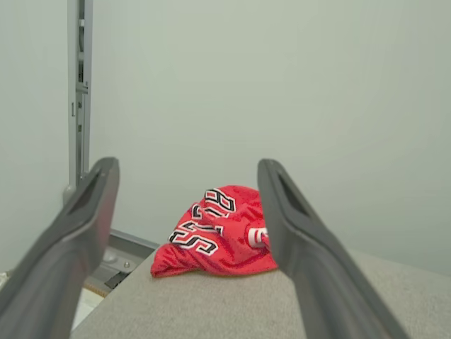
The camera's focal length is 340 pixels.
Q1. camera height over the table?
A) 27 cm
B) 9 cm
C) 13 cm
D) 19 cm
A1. A) 27 cm

